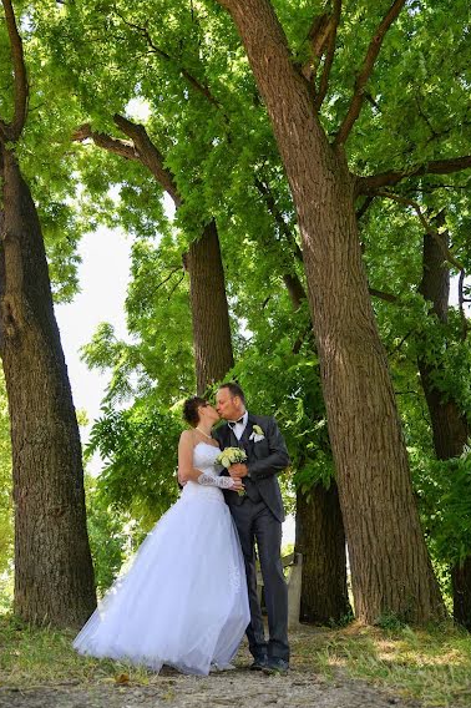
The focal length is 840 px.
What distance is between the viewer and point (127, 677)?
5.52 m

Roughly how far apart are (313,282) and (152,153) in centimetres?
710

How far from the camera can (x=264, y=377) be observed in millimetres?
11844

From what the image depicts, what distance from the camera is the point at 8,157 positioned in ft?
34.5

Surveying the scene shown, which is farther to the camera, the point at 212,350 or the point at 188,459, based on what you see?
the point at 212,350

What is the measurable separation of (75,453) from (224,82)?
23.3 ft

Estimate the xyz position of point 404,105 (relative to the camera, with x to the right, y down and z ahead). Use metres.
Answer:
(2.03, -2.99, 10.08)

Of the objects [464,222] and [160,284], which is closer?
[464,222]

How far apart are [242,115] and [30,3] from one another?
3609 mm

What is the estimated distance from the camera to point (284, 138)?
9.25 metres

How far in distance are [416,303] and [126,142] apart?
255 inches

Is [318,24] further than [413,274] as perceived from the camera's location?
No

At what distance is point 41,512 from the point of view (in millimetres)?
8998

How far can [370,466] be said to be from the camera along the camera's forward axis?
8.13 metres

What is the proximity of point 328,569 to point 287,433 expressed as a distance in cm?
239

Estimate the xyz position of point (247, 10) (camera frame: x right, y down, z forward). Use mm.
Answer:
(131, -3794, 9264)

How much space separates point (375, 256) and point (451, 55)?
634 centimetres

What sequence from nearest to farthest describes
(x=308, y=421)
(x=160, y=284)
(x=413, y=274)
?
(x=308, y=421) < (x=413, y=274) < (x=160, y=284)

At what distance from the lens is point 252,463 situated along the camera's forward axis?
21.2 feet

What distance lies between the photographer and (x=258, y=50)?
926cm

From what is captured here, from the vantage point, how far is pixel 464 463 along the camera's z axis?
10.7 meters

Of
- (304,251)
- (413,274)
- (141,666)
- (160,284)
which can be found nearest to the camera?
(141,666)

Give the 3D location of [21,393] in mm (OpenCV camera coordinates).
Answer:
(-2376, 436, 9345)
